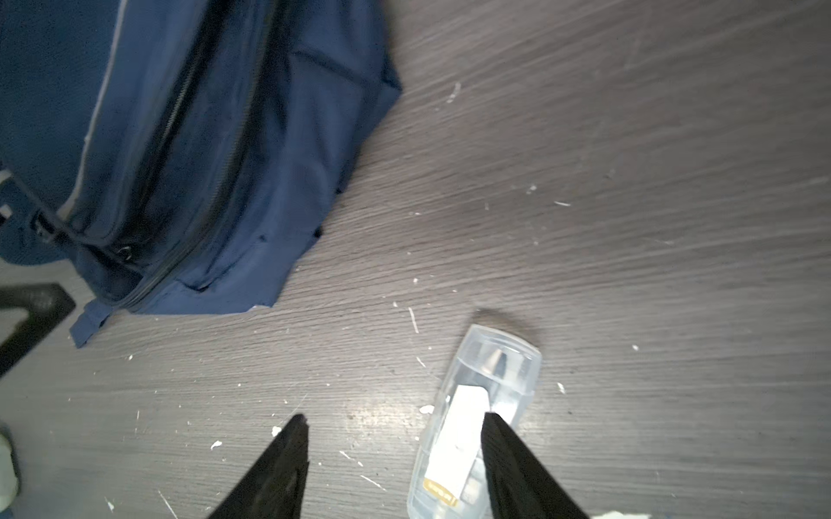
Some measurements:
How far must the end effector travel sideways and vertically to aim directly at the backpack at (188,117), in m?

0.120 meters to the left, 0.082 meters up

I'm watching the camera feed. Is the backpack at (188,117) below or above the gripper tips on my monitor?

above

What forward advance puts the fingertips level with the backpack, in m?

0.111 meters

